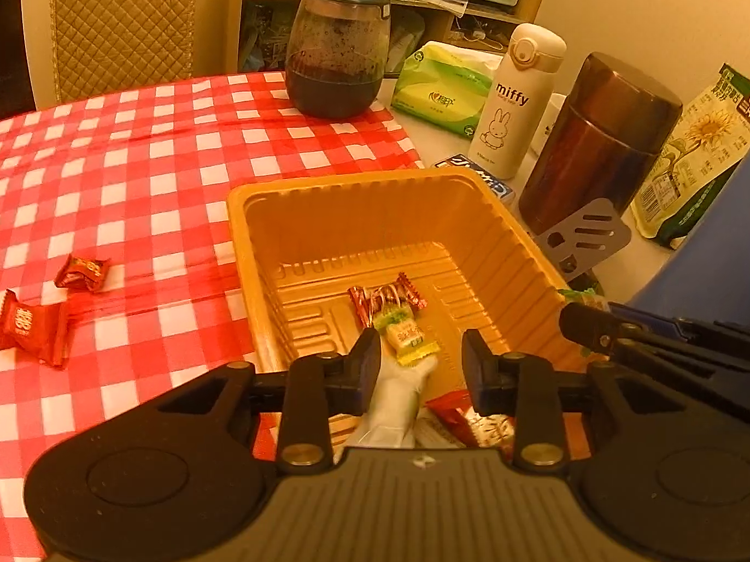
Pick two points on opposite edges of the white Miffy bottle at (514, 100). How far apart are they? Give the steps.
Real size ≈ 6.3 cm
Edges: (490, 91), (544, 111)
Size in pixels = √((544 − 490)² + (111 − 91)²) = 58 px
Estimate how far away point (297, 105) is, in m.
0.48
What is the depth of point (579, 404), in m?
0.09
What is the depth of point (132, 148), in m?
0.36
